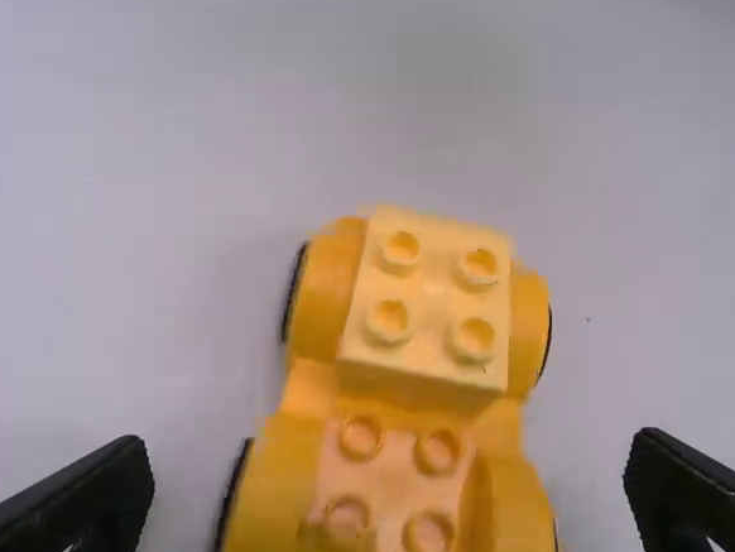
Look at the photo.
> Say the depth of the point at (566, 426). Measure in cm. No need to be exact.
13 cm or so.
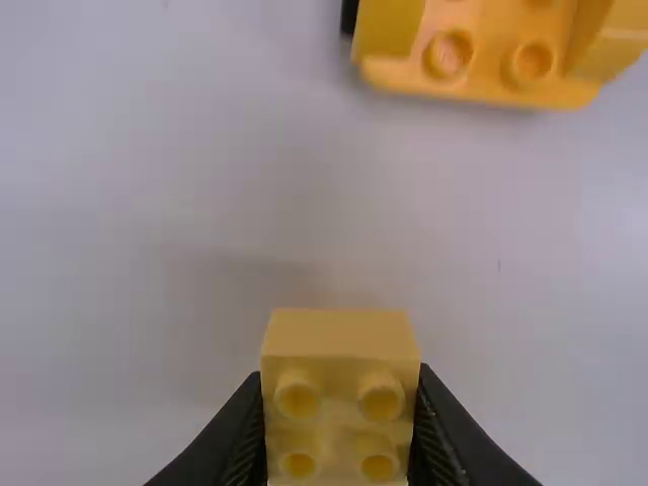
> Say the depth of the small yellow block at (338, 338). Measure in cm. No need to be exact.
8 cm or so.
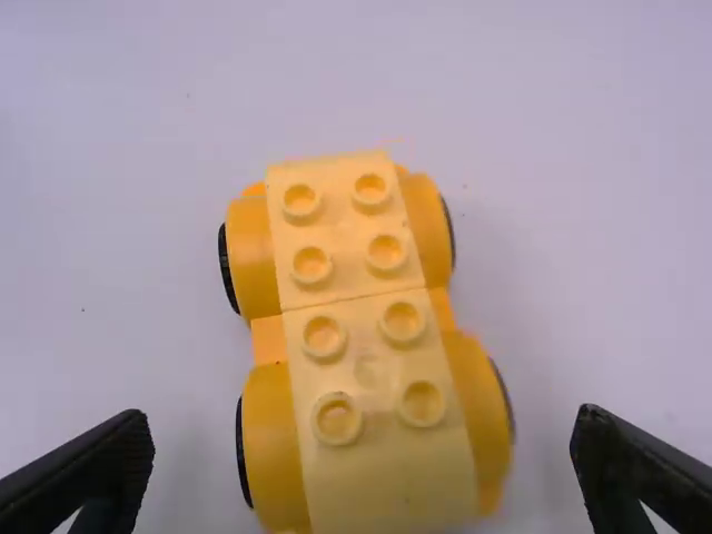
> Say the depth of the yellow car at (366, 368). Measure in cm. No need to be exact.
9 cm or so.
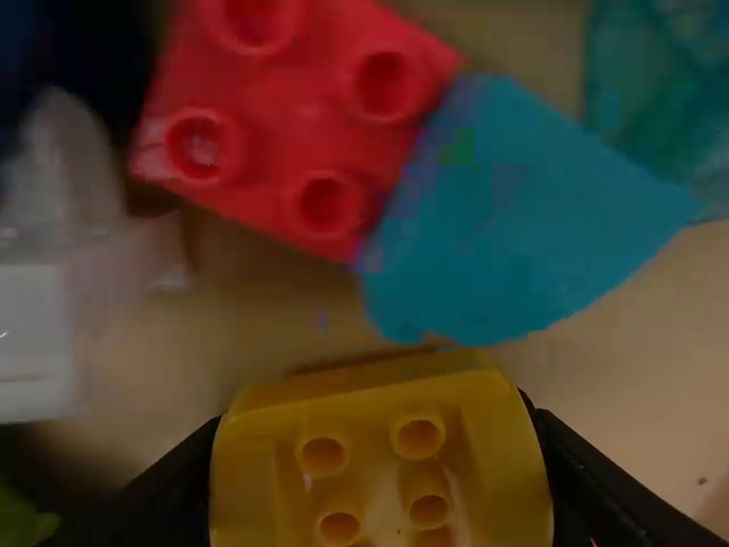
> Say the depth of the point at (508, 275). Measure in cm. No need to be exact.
6 cm or so.
